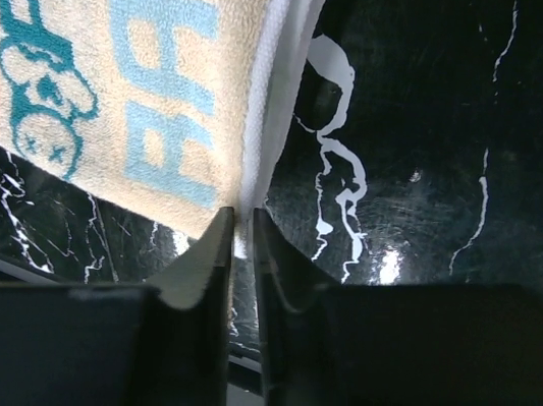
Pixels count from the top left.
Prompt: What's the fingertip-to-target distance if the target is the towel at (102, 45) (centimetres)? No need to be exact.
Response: approx. 8cm

